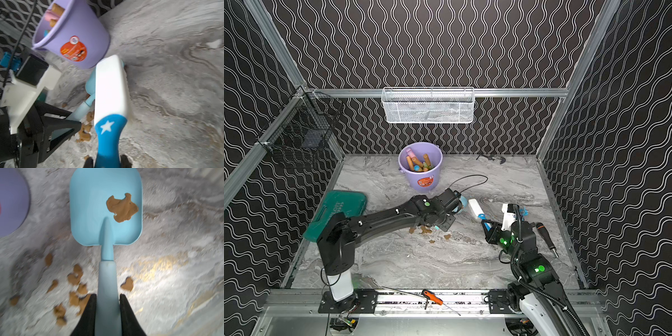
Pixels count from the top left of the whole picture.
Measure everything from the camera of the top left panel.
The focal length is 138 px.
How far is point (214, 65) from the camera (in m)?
0.245
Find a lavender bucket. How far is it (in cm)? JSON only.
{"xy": [78, 36], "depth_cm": 38.2}
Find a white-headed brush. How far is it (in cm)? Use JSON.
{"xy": [111, 94], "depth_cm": 13.5}
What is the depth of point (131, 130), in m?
0.297
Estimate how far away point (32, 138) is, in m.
0.169
